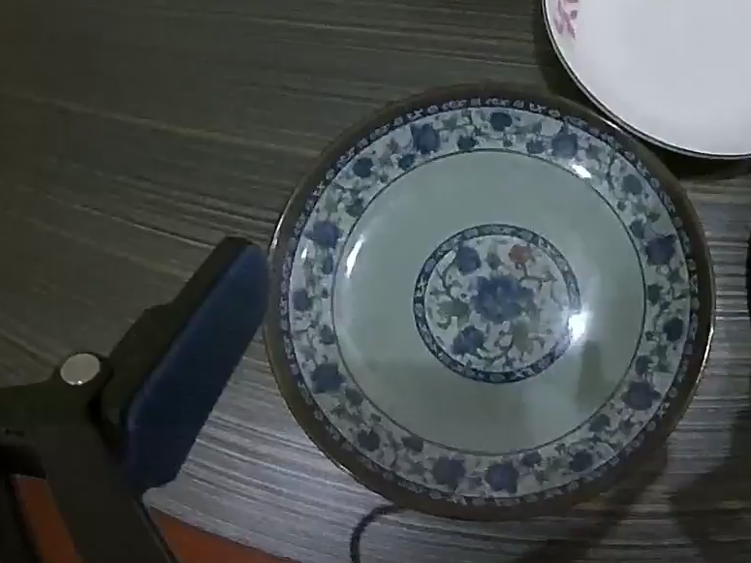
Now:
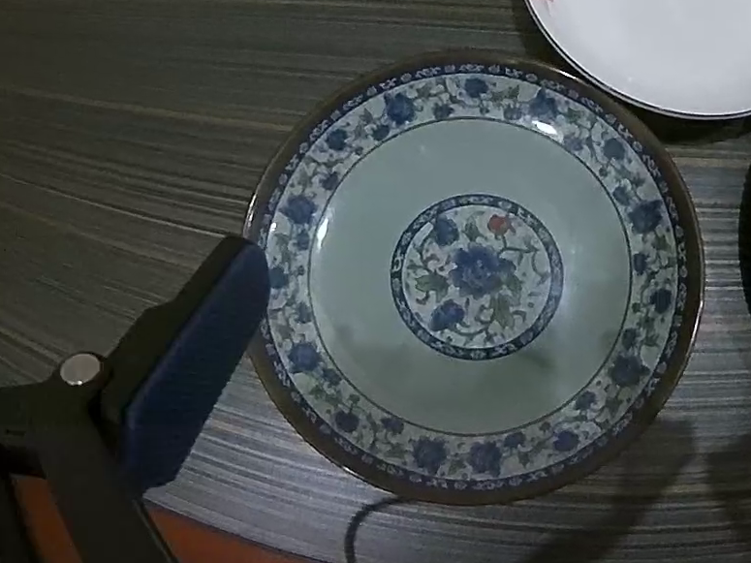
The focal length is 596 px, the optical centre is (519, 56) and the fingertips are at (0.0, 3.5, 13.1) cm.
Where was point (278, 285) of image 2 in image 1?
[302, 308]
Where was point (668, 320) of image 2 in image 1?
[679, 348]
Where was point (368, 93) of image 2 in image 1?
[395, 123]
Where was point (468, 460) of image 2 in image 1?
[486, 478]
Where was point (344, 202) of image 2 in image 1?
[369, 228]
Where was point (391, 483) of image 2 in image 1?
[409, 498]
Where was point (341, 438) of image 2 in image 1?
[363, 456]
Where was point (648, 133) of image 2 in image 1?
[665, 169]
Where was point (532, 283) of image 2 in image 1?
[550, 310]
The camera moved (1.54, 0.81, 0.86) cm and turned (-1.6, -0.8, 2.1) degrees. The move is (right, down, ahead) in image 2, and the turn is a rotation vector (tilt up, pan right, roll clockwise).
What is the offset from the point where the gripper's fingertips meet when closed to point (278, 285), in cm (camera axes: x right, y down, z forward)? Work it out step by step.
Same point in image 1: (302, 308)
Lens distortion: too large to triangulate
Depth: about 22.6 cm
Right of the camera: about -10.3 cm
Down from the camera: about 9.8 cm
Offset = (right, down, depth) - fingertips = (-10.3, 9.8, 22.6) - (0.0, 3.5, 13.1) = (-10.3, 6.3, 9.5) cm
Between the fingers? no
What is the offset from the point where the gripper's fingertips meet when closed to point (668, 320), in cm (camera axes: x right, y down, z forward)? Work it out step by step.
Same point in image 1: (679, 348)
Lens distortion: too large to triangulate
Depth: about 21.6 cm
Right of the camera: about 5.9 cm
Down from the camera: about 10.5 cm
Offset = (right, down, depth) - fingertips = (5.9, 10.5, 21.6) - (0.0, 3.5, 13.1) = (5.9, 7.0, 8.5) cm
Between the fingers? no
